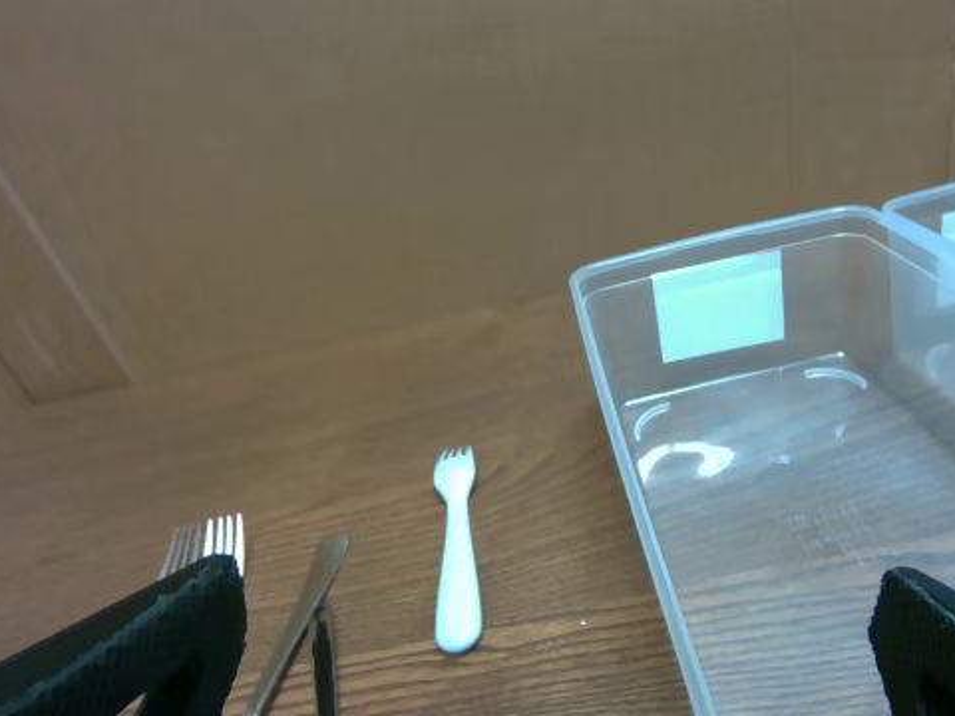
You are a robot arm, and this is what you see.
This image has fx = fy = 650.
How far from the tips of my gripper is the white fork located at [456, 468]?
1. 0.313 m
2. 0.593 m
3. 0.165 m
1
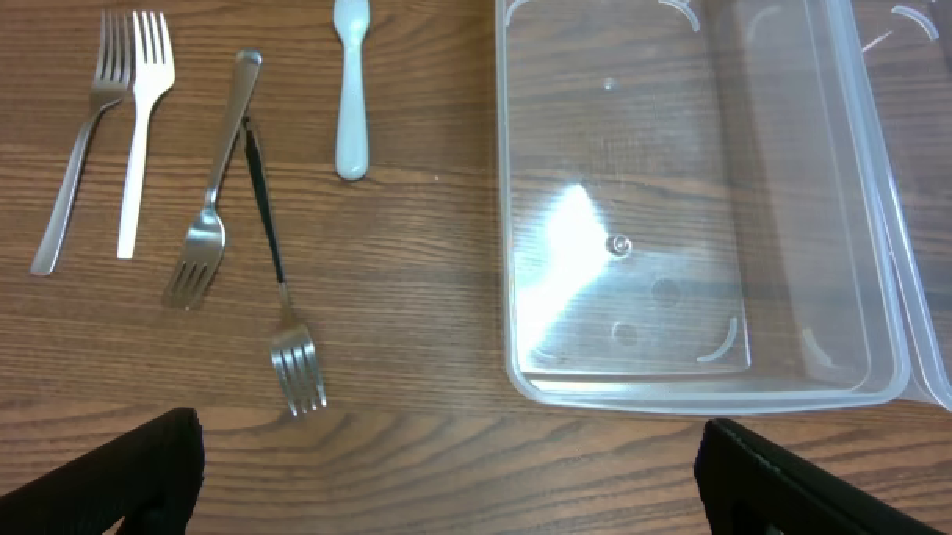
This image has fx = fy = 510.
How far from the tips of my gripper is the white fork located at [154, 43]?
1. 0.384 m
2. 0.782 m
1
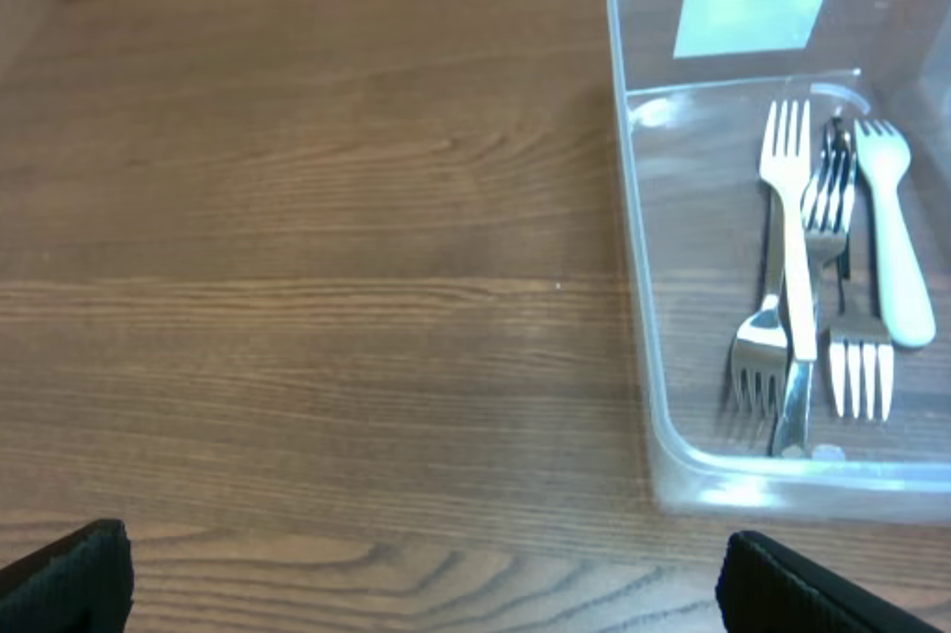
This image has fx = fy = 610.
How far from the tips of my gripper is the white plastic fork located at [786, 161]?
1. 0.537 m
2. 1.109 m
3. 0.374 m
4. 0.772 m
3
